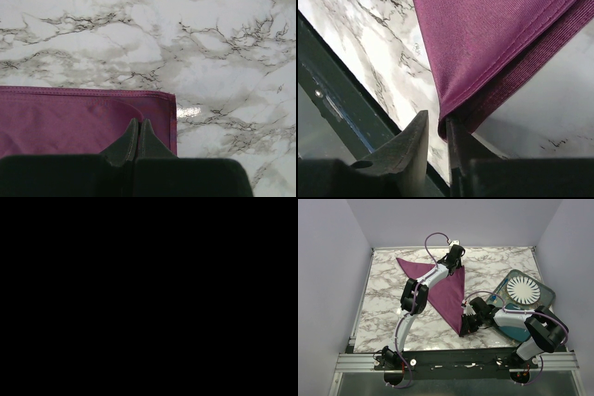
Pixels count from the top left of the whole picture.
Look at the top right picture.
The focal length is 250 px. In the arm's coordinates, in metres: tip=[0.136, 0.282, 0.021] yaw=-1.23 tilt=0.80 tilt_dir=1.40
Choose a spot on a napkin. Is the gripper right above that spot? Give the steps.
Napkin: at (497, 11)
Spot straight below the gripper: (437, 116)
Gap right in the picture: about 0.032 m
Gap up in the picture: about 0.065 m
Picture right, in the arm's axes = (cos(yaw), sin(yaw)) = (cos(-1.23), sin(-1.23)) = (0.334, -0.942)
Picture up, in the arm's axes = (-sin(yaw), cos(yaw)) = (0.942, 0.334)
Move = gap right * picture right + gap up * picture up = 0.032 * (0.334, -0.942) + 0.065 * (0.942, 0.334) = (0.072, -0.008) m
Target = tip + move = (0.136, 0.282) + (0.072, -0.008) = (0.208, 0.274) m
Length of the move = sqrt(0.072^2 + (-0.008)^2) = 0.072 m
Lined up (within 0.02 m)? 0.072 >= 0.02, so no
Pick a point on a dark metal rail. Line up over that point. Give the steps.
Dark metal rail: at (318, 76)
Spot straight below the gripper: (437, 116)
Gap right in the picture: about -0.198 m
Gap up in the picture: about -0.043 m, after correcting for the viewing angle (in raw pixels, the point is above the landing spot)
Picture right, in the arm's axes = (cos(yaw), sin(yaw)) = (cos(-1.23), sin(-1.23)) = (0.334, -0.942)
Picture up, in the arm's axes = (-sin(yaw), cos(yaw)) = (0.942, 0.334)
Move = gap right * picture right + gap up * picture up = -0.198 * (0.334, -0.942) + (-0.043) * (0.942, 0.334) = (-0.107, 0.172) m
Target = tip + move = (0.136, 0.282) + (-0.107, 0.172) = (0.029, 0.454) m
Length of the move = sqrt((-0.107)^2 + 0.172^2) = 0.203 m
Lined up already (within 0.02 m)? 0.203 >= 0.02, so no
